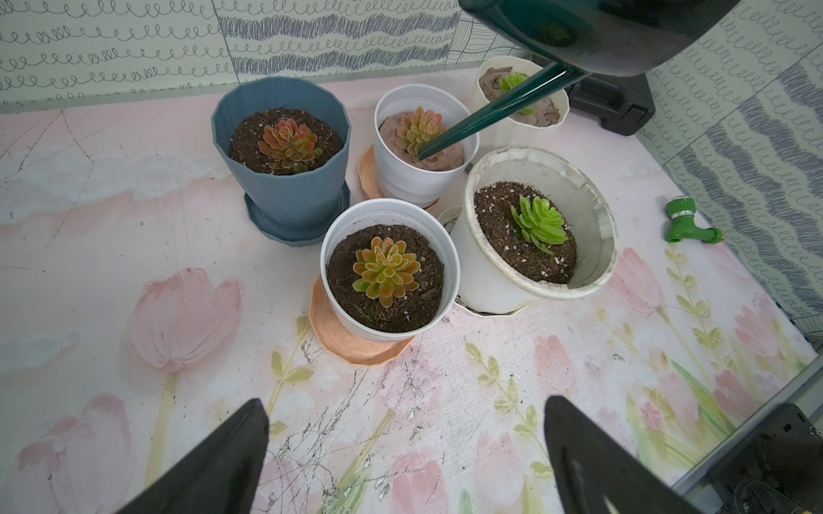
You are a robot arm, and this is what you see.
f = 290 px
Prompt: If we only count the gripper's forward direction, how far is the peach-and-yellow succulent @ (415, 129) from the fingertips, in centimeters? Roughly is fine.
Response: The peach-and-yellow succulent @ (415, 129): 30 cm.

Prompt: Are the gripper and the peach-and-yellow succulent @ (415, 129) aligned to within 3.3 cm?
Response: Nope

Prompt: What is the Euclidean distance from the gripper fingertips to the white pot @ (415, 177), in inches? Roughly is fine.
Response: approx 10 in

